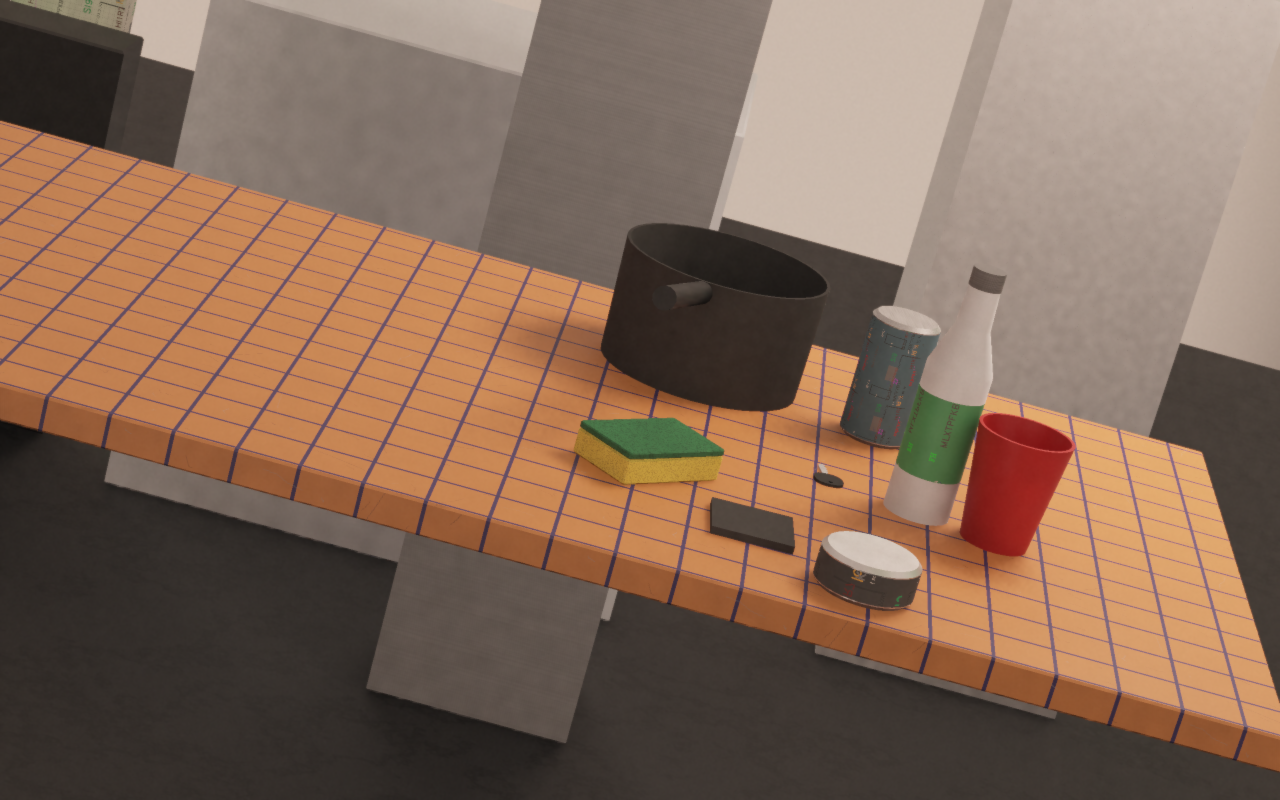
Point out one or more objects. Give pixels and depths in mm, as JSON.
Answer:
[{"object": "sponge", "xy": [648, 450], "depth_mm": 2592}, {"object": "can", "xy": [888, 376], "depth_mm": 2840}]

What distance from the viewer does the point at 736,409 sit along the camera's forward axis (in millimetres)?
2861

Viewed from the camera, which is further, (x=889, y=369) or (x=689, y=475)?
(x=889, y=369)

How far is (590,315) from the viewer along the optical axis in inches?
119.18

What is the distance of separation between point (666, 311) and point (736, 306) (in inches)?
2.63

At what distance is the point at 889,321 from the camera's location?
2.832 m

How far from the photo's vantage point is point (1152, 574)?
272.5 centimetres

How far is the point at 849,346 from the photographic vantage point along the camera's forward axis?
6.494m

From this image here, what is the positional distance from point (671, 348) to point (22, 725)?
138.8 cm

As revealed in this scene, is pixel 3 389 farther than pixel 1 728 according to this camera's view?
No

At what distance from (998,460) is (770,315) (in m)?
0.301

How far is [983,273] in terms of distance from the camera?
2.636m

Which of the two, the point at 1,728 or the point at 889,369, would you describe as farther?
the point at 1,728

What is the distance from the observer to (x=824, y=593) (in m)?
2.465

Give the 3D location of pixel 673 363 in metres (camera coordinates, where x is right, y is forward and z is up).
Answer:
(0.031, 2.845, 0.034)

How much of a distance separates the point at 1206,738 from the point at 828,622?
1.033ft

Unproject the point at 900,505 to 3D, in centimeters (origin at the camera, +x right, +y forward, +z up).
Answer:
(22.9, 269.2, -9.3)

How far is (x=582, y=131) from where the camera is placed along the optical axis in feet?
13.054
